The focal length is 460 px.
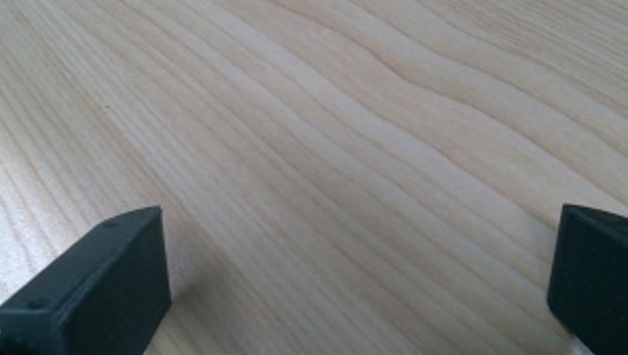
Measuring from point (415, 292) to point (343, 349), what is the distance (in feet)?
0.077

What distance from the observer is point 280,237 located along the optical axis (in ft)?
0.407

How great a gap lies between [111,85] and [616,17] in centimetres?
18.2

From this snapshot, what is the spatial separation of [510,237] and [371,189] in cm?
4.0

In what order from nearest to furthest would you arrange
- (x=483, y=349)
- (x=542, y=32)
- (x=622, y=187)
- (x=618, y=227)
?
(x=618, y=227), (x=483, y=349), (x=622, y=187), (x=542, y=32)

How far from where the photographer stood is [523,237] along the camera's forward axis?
0.125m

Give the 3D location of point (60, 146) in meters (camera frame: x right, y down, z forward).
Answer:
(-0.076, -0.009, 0.138)

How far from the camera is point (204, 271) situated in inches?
4.68

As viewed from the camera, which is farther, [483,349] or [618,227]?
[483,349]

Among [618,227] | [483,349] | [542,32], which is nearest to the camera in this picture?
[618,227]

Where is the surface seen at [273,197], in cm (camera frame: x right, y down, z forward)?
(-1.1, 0.6, 13.0)

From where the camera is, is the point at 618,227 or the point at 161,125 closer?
the point at 618,227

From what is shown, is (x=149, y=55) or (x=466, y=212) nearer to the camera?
(x=466, y=212)

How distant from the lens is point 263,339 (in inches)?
4.33

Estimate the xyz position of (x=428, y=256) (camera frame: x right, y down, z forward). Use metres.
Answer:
(0.030, 0.021, 0.122)

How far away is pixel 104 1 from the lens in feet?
0.564

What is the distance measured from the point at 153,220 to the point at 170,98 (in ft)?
0.240

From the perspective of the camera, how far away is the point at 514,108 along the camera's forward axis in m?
0.149

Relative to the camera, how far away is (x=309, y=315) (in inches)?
4.45

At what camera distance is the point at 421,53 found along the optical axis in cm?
16.1

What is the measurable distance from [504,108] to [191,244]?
0.346ft

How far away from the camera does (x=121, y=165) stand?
0.135m
